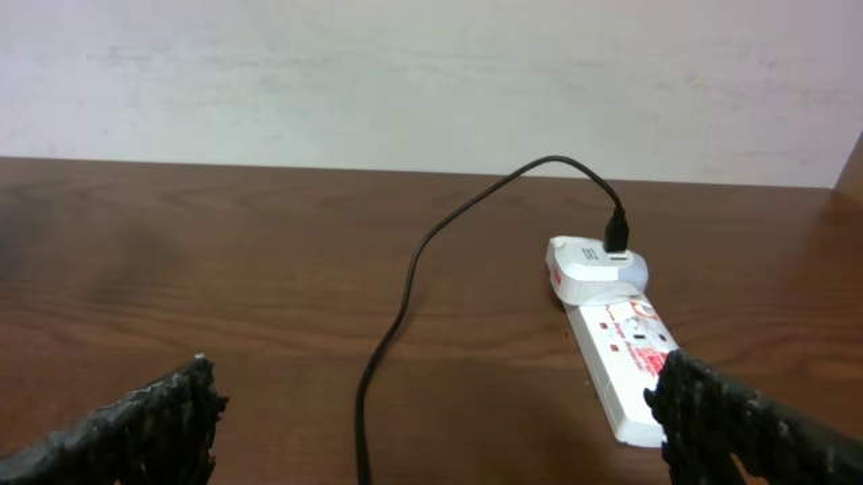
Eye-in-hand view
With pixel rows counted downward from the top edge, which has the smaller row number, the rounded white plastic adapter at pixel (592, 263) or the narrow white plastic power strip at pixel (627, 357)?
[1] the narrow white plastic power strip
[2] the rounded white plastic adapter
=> [2]
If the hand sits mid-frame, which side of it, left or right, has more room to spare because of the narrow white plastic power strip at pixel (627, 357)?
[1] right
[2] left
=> [2]
